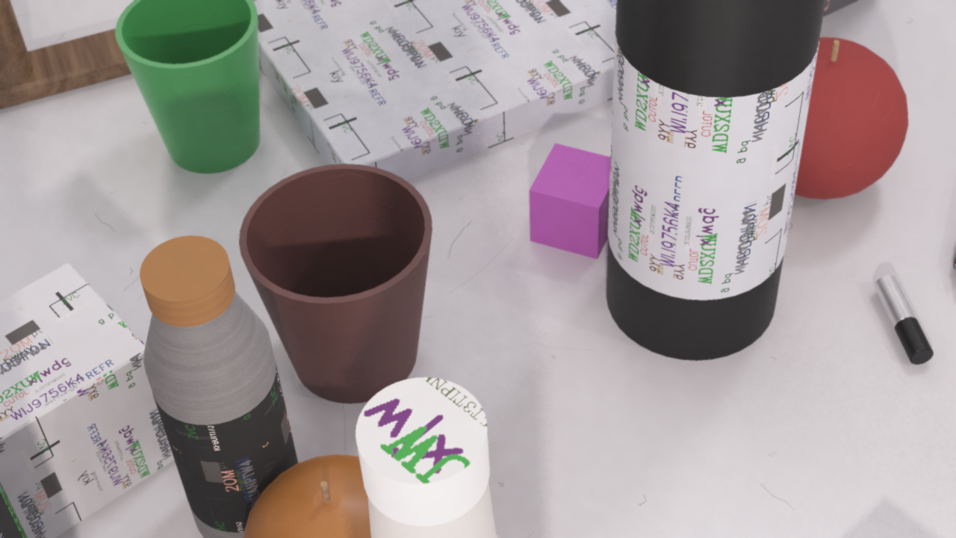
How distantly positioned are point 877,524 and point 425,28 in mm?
347

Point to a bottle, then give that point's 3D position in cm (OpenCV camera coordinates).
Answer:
[213, 383], at (-9.1, 4.0, 51.0)

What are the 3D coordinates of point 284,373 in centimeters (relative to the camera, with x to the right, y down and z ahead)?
(-8.5, 4.6, 64.6)

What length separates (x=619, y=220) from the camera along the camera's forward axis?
611mm

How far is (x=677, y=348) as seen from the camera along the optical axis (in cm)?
63.8

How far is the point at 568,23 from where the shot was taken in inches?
30.26

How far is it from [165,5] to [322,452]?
243 millimetres

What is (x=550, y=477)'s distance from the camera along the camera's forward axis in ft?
1.982

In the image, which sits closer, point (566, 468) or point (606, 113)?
point (566, 468)

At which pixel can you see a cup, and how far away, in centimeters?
(201,93), 68.7 centimeters

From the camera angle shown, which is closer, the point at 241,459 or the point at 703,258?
the point at 241,459

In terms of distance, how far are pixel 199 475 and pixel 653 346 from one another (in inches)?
8.16

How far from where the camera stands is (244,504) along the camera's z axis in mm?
562

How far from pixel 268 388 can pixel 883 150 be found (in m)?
0.306

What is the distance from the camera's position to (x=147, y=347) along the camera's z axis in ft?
1.701

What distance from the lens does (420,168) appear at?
0.723 metres

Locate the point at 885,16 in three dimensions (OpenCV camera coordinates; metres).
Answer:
(0.219, -0.136, 0.796)

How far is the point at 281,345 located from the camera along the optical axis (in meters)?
0.657

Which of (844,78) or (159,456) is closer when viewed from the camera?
(159,456)
